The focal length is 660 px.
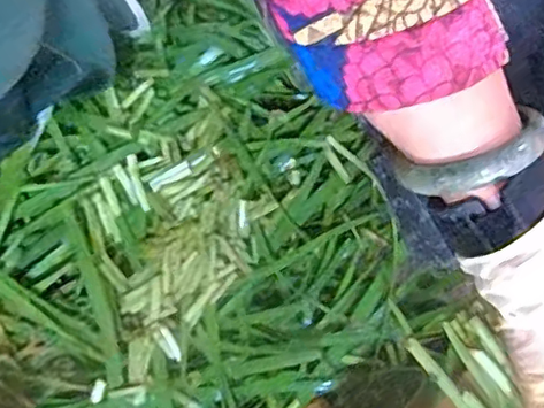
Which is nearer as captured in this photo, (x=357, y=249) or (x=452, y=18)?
(x=452, y=18)

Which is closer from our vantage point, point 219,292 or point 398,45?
point 398,45

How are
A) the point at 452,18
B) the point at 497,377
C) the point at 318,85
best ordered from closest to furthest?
the point at 452,18
the point at 318,85
the point at 497,377

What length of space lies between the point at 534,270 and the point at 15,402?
1.206 feet

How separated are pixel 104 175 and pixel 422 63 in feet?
1.083

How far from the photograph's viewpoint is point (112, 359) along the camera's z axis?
1.639 feet

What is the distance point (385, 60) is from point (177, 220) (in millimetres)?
290

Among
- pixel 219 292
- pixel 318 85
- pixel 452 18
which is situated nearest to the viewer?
pixel 452 18

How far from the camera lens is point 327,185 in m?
0.529

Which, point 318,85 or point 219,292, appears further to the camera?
point 219,292

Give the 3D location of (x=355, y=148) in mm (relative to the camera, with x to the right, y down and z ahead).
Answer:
(68, -45, 537)

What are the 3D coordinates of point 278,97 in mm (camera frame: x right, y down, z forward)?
(7, -92, 577)

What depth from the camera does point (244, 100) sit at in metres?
0.561

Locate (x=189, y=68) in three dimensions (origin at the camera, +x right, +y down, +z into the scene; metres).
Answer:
(-0.064, -0.110, 0.553)

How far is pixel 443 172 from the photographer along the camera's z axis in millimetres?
271

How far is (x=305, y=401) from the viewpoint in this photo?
0.490m

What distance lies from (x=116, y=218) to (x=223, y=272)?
8.8cm

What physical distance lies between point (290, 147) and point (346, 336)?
0.485 feet

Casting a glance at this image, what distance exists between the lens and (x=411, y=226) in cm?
33.8

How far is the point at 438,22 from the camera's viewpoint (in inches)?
9.35

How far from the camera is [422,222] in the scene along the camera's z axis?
332mm

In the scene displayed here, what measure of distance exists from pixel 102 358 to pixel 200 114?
0.613ft

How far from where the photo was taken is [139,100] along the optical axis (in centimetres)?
54.6
